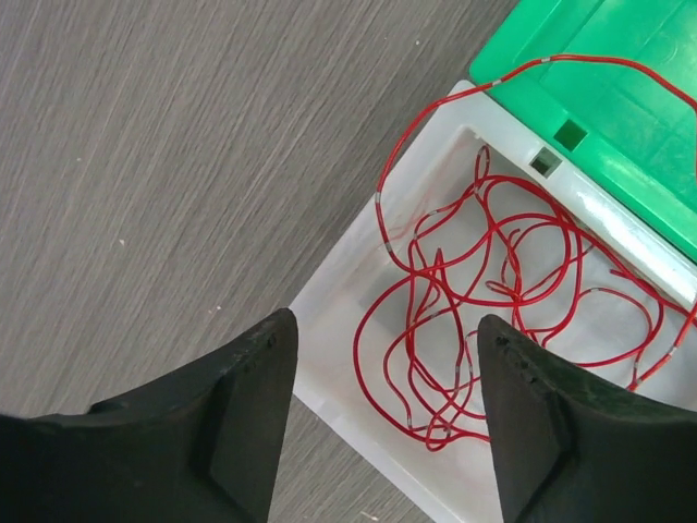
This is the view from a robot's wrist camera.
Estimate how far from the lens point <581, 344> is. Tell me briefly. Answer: Approximately 206 mm.
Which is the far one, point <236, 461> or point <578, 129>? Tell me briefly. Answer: Farther: point <578, 129>
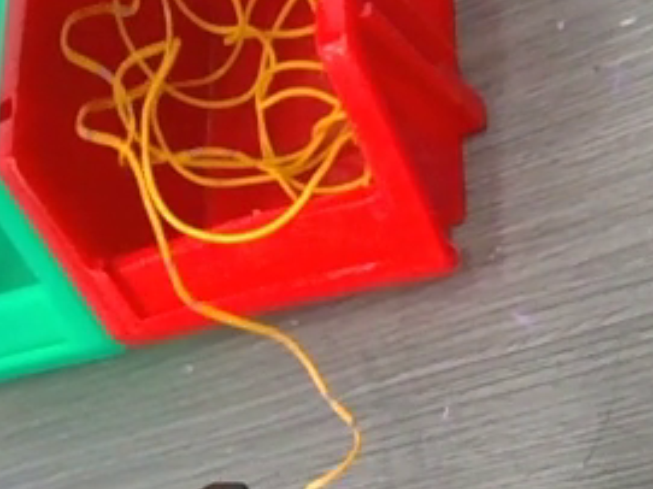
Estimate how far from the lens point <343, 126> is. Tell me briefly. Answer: Approximately 344 mm.
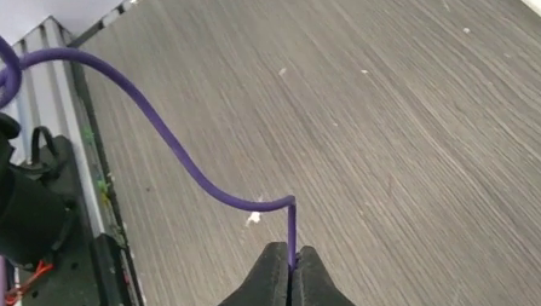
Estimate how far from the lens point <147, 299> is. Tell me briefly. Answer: Approximately 364 mm.
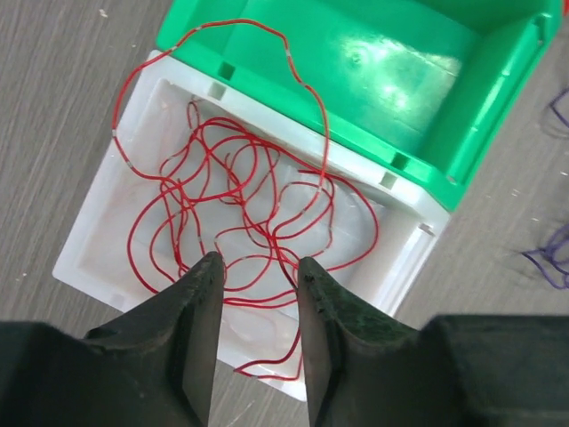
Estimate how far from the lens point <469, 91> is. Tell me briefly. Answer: Approximately 229 mm.
